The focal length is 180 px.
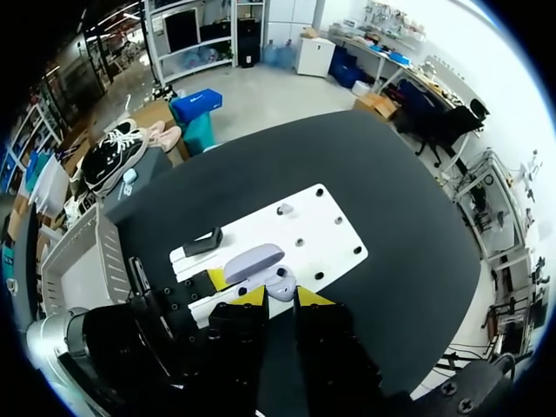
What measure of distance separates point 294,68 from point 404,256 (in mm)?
2975

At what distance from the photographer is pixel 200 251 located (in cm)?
24.6

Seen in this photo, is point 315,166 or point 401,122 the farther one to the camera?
point 401,122

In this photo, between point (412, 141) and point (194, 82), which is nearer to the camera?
point (412, 141)

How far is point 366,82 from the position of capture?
191.9 centimetres

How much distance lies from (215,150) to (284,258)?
270mm

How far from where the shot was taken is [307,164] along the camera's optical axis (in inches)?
14.21

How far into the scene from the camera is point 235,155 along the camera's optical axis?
358 millimetres

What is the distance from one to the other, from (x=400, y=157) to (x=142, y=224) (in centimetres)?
64.0

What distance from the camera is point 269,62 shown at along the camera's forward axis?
6.955ft

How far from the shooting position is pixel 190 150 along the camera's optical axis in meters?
1.034

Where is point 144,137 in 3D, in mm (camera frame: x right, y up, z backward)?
(-484, 284, -467)

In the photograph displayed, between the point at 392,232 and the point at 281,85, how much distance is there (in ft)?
7.521

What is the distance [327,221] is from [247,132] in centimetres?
140.5

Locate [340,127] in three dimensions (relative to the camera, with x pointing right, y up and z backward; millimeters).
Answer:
(158, 243, -429)

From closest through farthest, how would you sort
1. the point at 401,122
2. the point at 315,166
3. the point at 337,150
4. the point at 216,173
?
the point at 216,173 → the point at 315,166 → the point at 337,150 → the point at 401,122

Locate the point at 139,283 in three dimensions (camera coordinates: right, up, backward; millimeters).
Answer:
(-118, -54, -111)

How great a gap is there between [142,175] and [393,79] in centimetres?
289.8

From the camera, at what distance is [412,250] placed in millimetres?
306

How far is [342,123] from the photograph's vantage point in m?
0.438

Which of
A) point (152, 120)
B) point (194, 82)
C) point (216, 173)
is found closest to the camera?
point (216, 173)

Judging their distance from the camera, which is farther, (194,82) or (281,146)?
(194,82)

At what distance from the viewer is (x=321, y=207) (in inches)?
12.37
